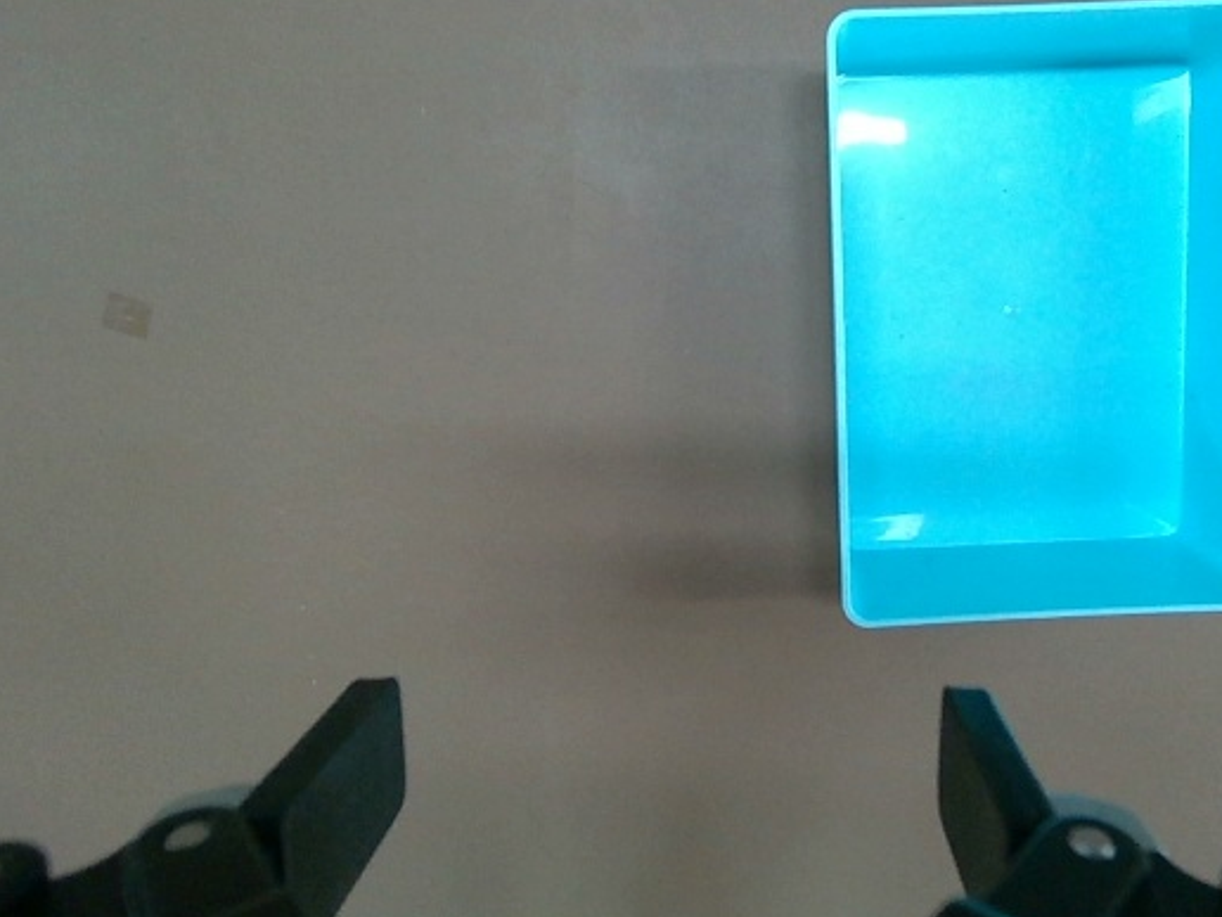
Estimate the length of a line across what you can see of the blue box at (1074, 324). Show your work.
Physical size ~ 32.2 cm
Edge pixels: (1066, 5), (1083, 614)
Size in the image = sqrt((1083 - 1066)**2 + (614 - 5)**2) = 609 px
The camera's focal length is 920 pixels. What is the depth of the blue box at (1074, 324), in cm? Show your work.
Depth = focal length * physical size / size in the image = 920 * 32.2 / 609 = 48.6 cm
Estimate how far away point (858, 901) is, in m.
0.62
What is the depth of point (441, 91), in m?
0.55
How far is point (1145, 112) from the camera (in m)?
0.56
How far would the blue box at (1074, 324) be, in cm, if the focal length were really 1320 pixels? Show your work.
Depth = focal length * physical size / size in the image = 1320 * 32.2 / 609 = 69.8 cm
